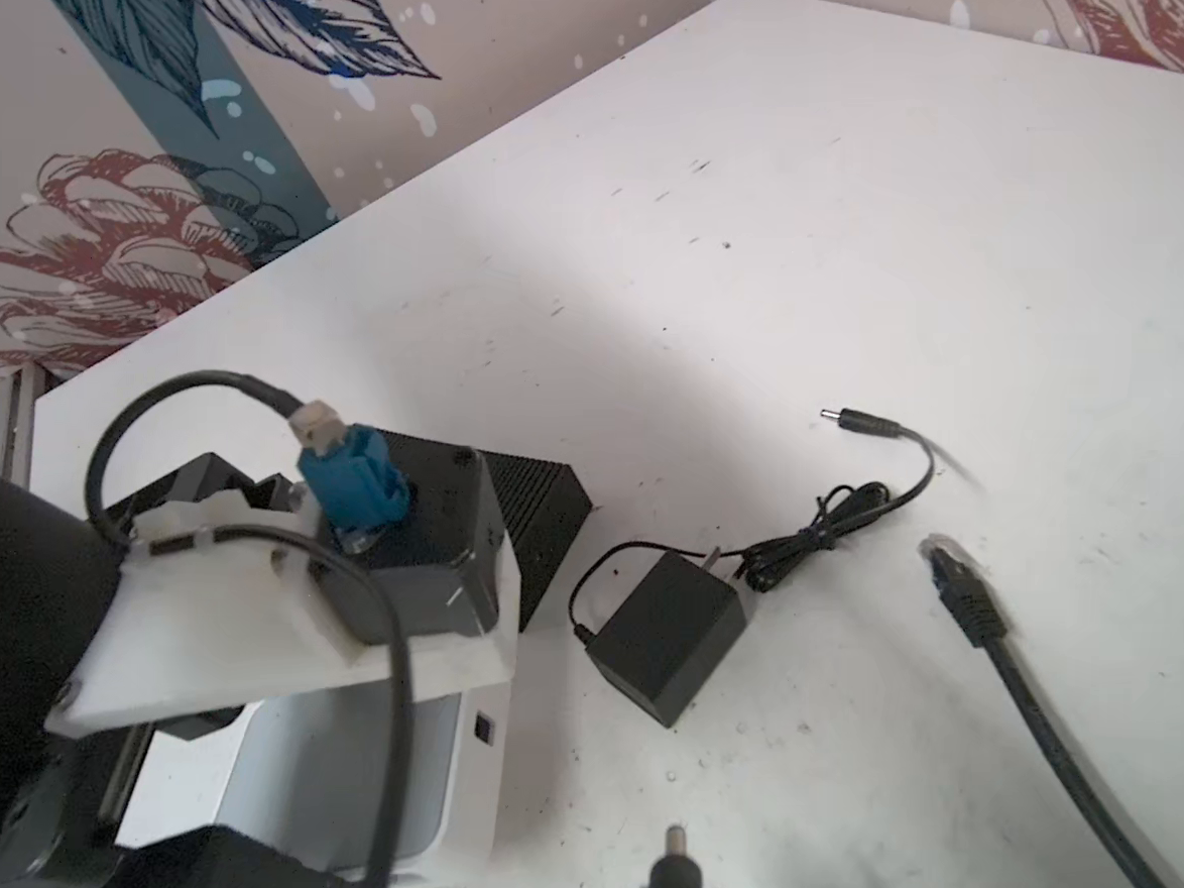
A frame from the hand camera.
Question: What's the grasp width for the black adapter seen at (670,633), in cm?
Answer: 5.0 centimeters

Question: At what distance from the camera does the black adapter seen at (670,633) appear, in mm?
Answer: 239 millimeters

